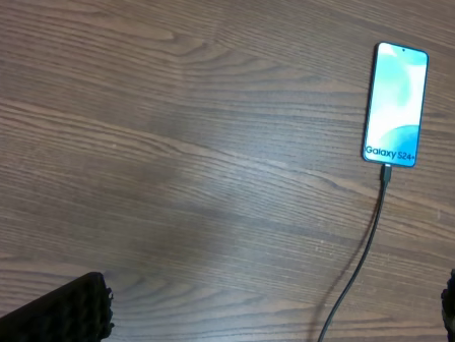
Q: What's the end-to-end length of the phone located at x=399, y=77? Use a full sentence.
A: The length of the phone located at x=399, y=77 is about 6.1 inches.
